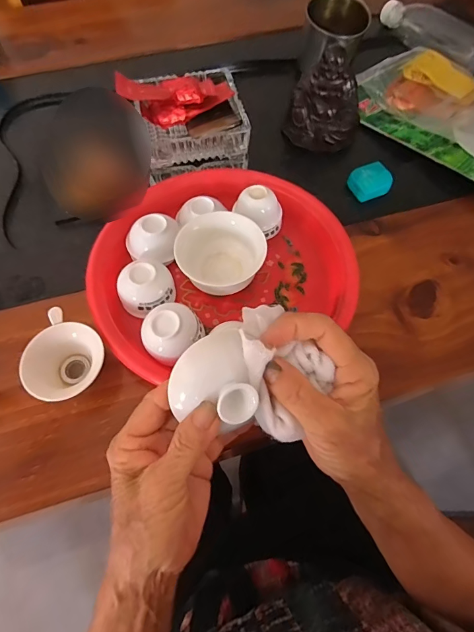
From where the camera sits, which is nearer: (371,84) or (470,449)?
(371,84)

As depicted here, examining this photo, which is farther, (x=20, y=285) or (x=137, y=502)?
(x=20, y=285)

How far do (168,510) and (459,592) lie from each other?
221 millimetres

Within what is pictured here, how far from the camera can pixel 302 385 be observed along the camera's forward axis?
240mm

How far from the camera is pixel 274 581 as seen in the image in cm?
39.5

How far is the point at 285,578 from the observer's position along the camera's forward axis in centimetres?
40.2

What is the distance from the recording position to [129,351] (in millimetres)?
338

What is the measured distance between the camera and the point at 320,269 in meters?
0.393

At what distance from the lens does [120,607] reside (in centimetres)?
23.1

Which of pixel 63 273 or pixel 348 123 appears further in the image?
pixel 348 123

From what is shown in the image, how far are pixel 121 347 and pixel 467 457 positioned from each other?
3.419 ft

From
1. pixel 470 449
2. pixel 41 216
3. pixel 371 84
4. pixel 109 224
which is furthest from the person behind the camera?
pixel 470 449

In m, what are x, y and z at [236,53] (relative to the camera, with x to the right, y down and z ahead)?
(-0.001, -0.409, 0.589)

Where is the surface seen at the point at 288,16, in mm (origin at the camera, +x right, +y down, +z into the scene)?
(84, -486, 611)

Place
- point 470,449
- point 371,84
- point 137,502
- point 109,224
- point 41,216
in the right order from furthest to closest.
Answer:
point 470,449 → point 371,84 → point 41,216 → point 109,224 → point 137,502

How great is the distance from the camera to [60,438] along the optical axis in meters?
0.329

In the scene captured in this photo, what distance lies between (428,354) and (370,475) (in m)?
0.164

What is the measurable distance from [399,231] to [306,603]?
36.3 cm

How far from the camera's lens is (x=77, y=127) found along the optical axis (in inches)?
19.58

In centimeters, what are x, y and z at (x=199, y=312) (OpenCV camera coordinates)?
(-3.7, -0.4, 38.3)

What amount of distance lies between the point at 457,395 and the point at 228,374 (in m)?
1.083

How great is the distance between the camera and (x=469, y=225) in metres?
0.421

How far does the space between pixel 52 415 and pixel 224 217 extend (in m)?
0.236
